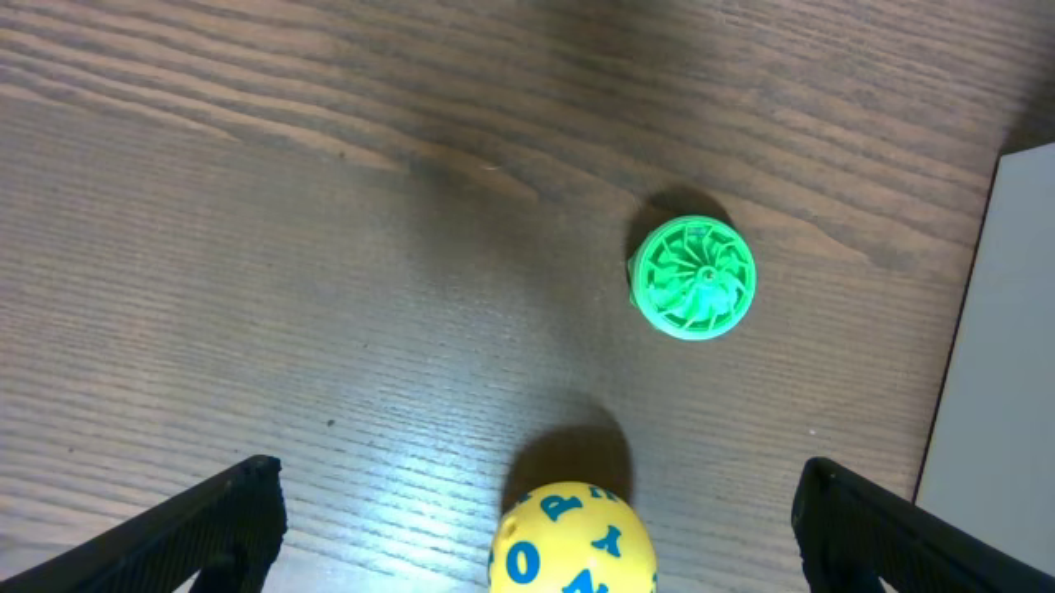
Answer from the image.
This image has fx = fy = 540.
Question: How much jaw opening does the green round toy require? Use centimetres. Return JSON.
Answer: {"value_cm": 5.2}

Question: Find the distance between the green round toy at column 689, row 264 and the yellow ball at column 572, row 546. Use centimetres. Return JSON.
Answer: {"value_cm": 11.8}

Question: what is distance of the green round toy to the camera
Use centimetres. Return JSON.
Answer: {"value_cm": 22.1}

